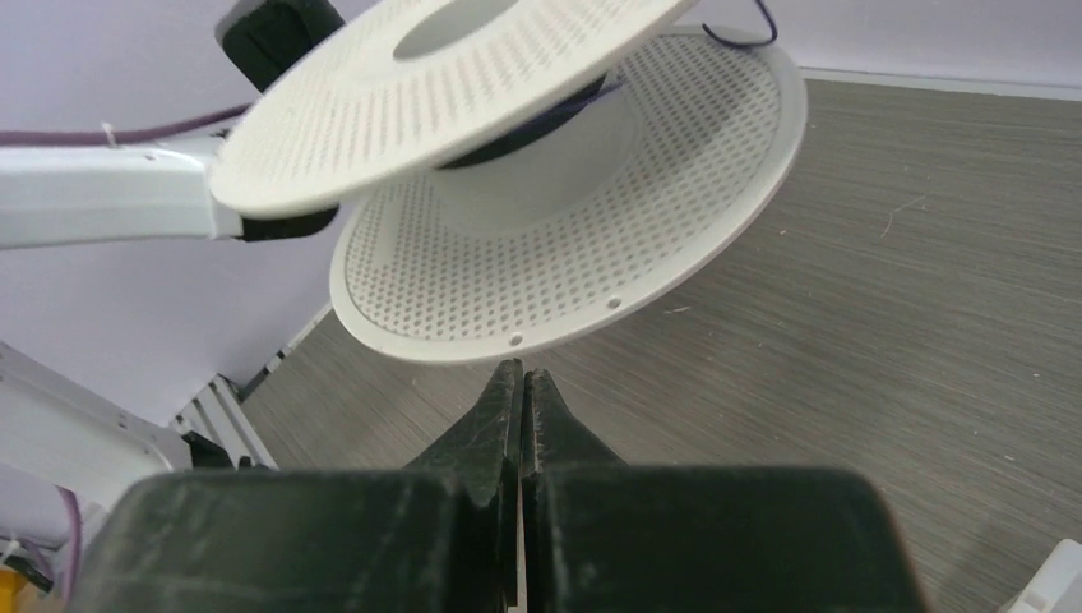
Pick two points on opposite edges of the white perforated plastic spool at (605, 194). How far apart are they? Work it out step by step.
Real size ≈ 17.3 cm
Edge pixels: (352, 334), (802, 87)
Apparent size = √((802 − 352)² + (334 − 87)²) = 513 px
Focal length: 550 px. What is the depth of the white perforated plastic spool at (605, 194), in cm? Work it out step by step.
Depth = focal length × real size ÷ apparent size = 550 × 17.3 ÷ 513 = 18.5 cm
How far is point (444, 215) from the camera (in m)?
0.216
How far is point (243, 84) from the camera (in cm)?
65.9
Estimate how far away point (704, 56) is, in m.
0.213
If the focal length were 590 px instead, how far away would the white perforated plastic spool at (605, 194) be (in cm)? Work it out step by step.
Depth = focal length × real size ÷ apparent size = 590 × 17.3 ÷ 513 = 19.9 cm
